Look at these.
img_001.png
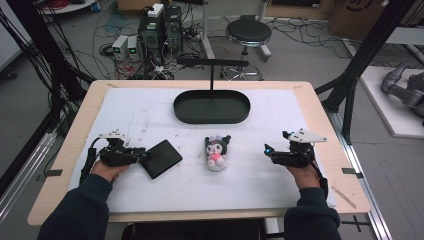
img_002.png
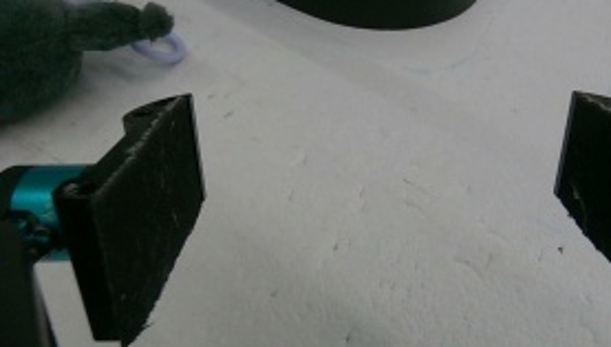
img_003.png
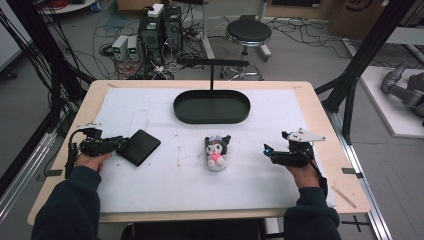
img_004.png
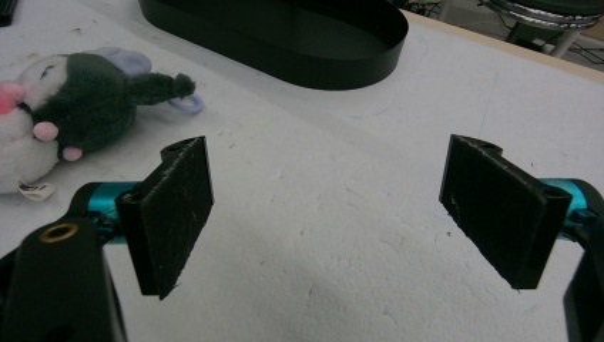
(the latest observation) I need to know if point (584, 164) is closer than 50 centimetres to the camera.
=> yep
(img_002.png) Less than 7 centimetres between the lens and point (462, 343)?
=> nope
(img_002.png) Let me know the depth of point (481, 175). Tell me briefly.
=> About 19.9 centimetres.
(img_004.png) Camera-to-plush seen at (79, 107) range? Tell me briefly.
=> That's 17.0 centimetres.
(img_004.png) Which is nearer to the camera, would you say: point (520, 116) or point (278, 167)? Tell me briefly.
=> That's point (278, 167).
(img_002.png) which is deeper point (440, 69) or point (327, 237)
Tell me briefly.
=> I think point (440, 69).
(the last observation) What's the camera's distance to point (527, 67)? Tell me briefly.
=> Estimated at 31.1 centimetres.
